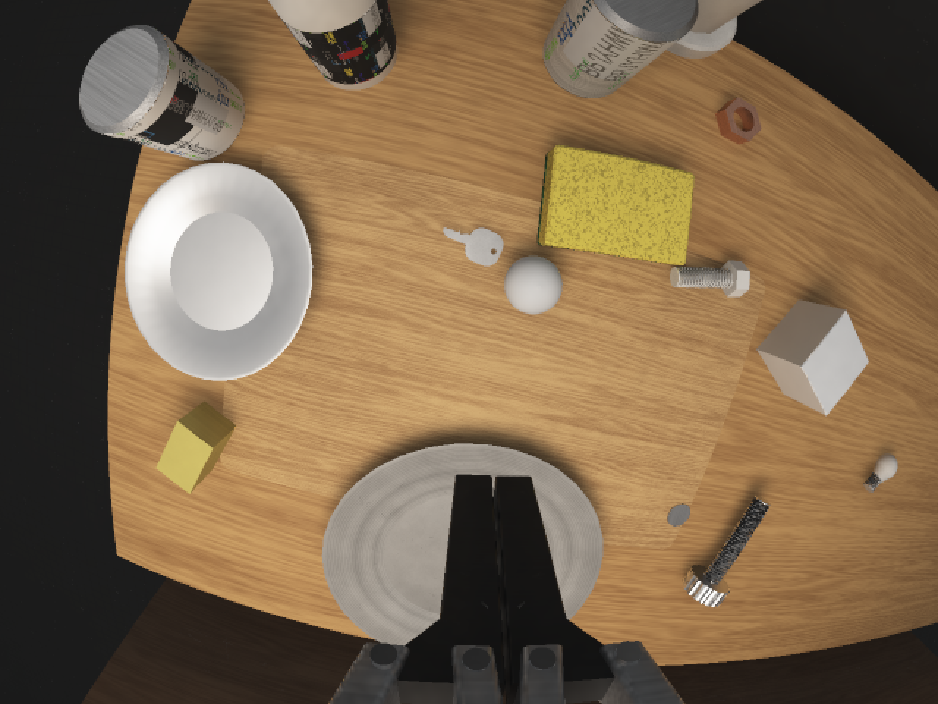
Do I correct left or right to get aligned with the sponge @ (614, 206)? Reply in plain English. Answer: Right, that's it.
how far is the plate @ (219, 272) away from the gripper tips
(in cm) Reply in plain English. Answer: 29.4cm.
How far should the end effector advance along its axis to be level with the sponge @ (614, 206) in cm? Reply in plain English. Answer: It's 22.0cm.
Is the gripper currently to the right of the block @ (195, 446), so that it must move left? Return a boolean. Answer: True
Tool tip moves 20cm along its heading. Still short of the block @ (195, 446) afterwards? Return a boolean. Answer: False
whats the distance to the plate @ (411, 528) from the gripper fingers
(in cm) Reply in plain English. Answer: I estimate 28.3cm.
